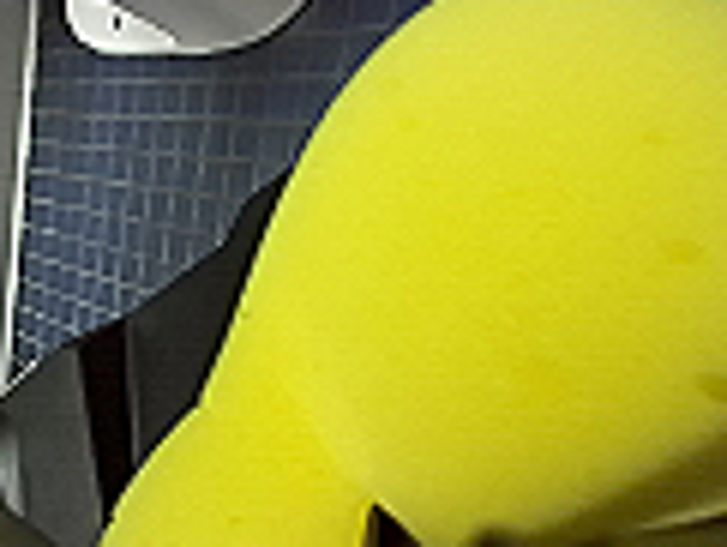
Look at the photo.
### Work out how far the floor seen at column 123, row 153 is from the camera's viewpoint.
79.0 cm

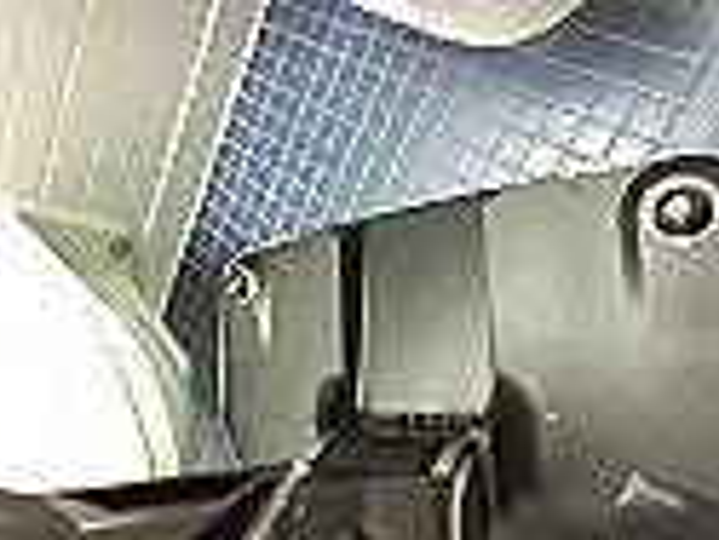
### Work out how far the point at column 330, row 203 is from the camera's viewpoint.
97.4 cm

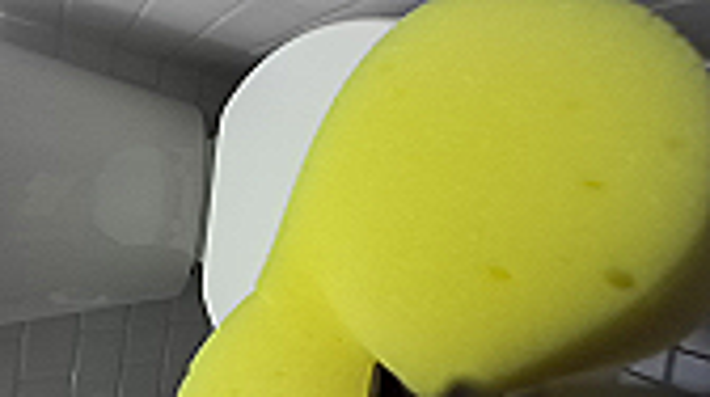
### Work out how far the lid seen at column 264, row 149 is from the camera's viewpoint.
41.0 cm

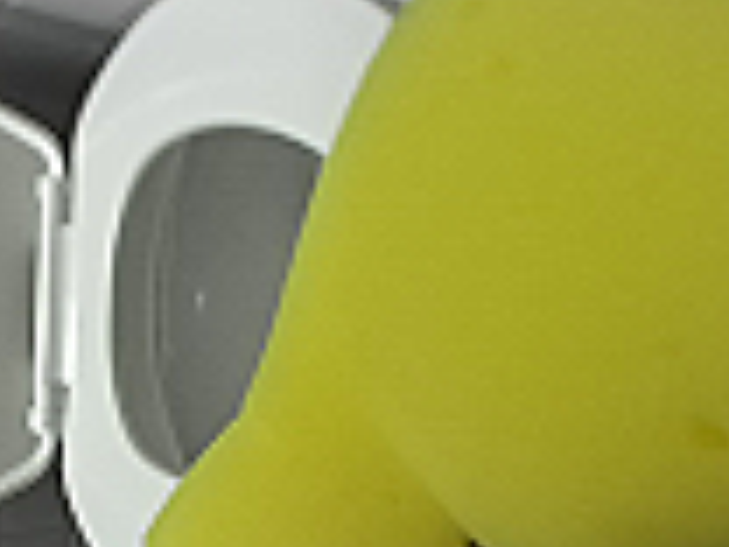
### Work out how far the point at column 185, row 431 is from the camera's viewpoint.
50.6 cm

